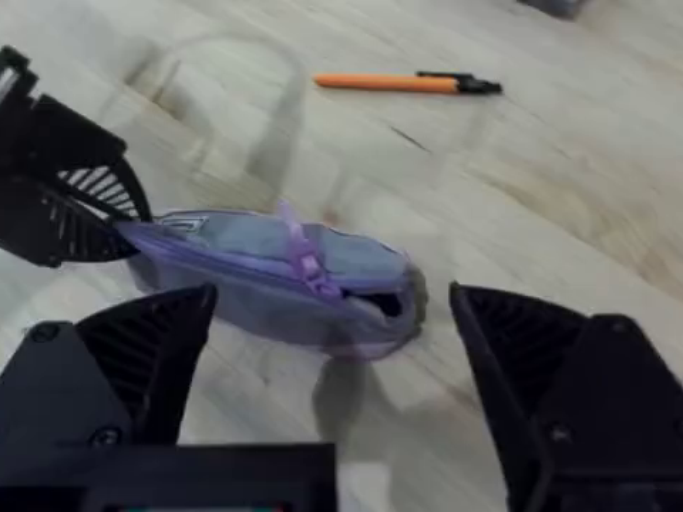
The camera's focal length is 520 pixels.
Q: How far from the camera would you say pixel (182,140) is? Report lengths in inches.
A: Roughly 17.4 inches.
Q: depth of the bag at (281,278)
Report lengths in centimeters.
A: Roughly 29.7 centimeters.
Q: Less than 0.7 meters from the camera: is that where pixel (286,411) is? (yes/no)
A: Yes.
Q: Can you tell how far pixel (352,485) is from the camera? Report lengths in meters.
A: Roughly 0.363 meters.
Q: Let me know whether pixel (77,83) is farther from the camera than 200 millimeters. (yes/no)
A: Yes.
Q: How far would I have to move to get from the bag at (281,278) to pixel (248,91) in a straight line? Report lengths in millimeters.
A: Roughly 211 millimeters.
